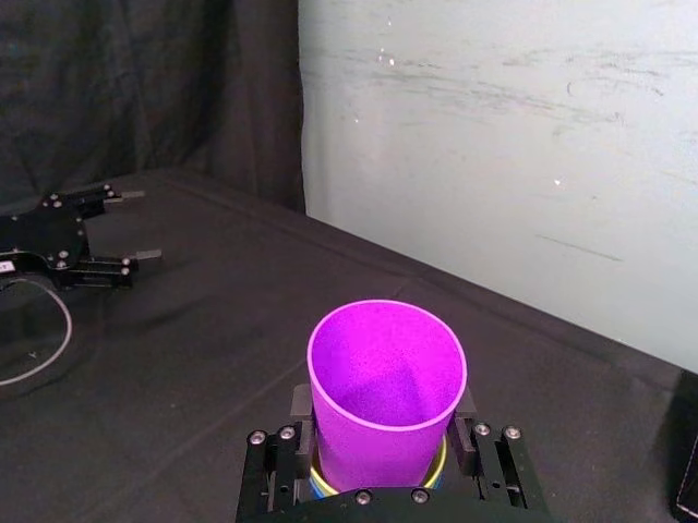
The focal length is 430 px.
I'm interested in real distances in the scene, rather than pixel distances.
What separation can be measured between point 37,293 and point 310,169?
64.0 cm

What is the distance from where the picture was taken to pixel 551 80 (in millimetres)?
570

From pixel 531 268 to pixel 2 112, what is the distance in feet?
2.779

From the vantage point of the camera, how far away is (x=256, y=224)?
59.8cm

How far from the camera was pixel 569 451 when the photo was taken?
289 millimetres

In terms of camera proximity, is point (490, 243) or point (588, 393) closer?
point (588, 393)

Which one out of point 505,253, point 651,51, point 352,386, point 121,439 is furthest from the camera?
point 505,253

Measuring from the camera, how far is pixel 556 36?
0.546 meters

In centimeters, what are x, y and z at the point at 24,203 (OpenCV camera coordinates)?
(-52.6, -10.5, 68.1)

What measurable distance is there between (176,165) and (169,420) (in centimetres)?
63.7

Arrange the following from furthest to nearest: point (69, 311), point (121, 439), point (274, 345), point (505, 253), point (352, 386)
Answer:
point (505, 253)
point (69, 311)
point (274, 345)
point (121, 439)
point (352, 386)

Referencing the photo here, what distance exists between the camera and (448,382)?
0.169 meters

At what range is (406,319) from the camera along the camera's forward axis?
0.585ft

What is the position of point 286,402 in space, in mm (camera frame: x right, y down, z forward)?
(-51, 103, 327)

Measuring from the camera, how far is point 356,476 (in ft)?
0.517

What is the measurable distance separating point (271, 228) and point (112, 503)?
386 mm

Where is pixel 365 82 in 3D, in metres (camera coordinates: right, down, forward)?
(0.023, -0.342, 0.785)

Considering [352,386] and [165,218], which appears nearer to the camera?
[352,386]

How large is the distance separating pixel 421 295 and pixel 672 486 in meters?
0.247

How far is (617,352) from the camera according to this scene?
1.217ft

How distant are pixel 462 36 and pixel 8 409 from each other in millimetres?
690

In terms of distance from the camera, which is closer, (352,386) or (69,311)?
(352,386)

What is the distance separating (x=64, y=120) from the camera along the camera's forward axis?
2.253 feet
